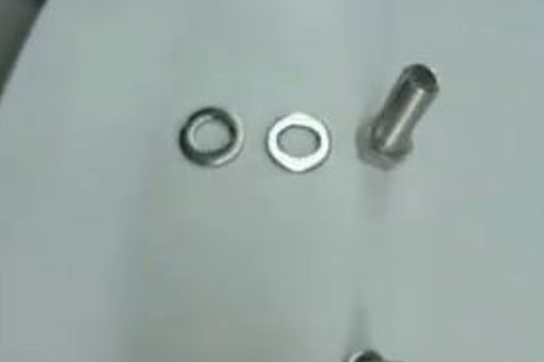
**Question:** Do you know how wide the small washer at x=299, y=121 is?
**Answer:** ~0.035 meters

